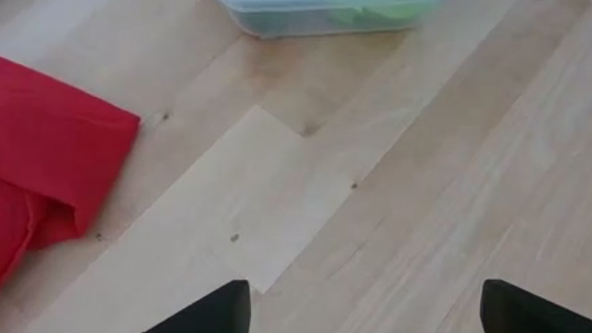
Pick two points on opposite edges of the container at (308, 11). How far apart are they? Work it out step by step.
True size ~ 13.8 cm
Opposite edges: (227, 7), (435, 7)
Apparent size = 435 - 227 = 208 px
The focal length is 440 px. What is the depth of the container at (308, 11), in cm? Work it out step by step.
Depth = focal length * true size / apparent size = 440 * 13.8 / 208 = 29.2 cm
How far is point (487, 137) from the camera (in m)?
0.310
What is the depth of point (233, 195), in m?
0.286
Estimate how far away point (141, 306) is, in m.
0.261
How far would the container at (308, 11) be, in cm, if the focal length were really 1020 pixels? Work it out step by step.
Depth = focal length * true size / apparent size = 1020 * 13.8 / 208 = 67.7 cm
